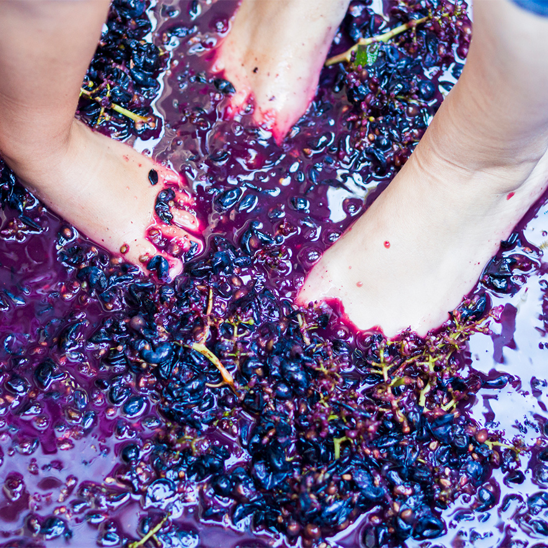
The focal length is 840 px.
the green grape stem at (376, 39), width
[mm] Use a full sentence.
Edge to edge, the green grape stem at (376, 39) spans 5 mm.
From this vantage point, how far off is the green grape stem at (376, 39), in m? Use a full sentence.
The green grape stem at (376, 39) sits 0.720 m from the camera.
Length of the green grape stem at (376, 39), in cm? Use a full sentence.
The true length of the green grape stem at (376, 39), not its pixel size, is 10.0 cm.
